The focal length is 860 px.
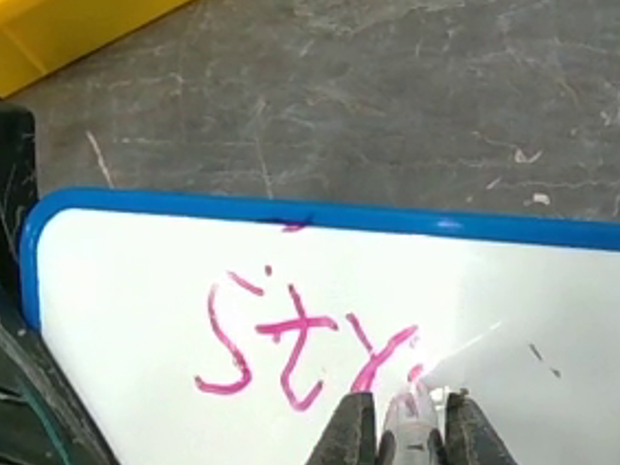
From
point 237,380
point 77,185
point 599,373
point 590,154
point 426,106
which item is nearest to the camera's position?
point 599,373

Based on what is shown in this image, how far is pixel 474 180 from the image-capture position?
38.6 centimetres

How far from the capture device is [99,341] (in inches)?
9.81

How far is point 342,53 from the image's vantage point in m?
0.458

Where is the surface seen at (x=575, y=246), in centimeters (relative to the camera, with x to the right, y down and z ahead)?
(5.9, 0.3, 18.6)

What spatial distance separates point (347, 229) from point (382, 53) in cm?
25.7

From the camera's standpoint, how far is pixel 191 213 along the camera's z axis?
23.3cm

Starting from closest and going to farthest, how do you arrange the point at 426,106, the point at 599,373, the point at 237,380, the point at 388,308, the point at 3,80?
the point at 599,373
the point at 388,308
the point at 237,380
the point at 426,106
the point at 3,80

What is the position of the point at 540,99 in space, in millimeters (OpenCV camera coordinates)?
(108, -62, 397)

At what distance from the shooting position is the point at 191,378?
0.775 ft

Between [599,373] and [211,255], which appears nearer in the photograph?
[599,373]

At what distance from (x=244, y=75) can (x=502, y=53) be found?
0.458 feet

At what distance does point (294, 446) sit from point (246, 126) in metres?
0.258

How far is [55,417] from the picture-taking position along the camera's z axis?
0.817ft

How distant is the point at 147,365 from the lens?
242 mm

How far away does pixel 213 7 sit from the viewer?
514 mm

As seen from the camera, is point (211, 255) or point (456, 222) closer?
point (456, 222)

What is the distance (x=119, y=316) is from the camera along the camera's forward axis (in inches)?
9.64

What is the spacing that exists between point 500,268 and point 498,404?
0.033m

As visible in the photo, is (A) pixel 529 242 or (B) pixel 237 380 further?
(B) pixel 237 380

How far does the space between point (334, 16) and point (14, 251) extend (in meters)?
0.258

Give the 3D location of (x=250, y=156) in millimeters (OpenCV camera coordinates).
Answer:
(-28, -37, 442)

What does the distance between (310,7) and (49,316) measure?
28.2 centimetres
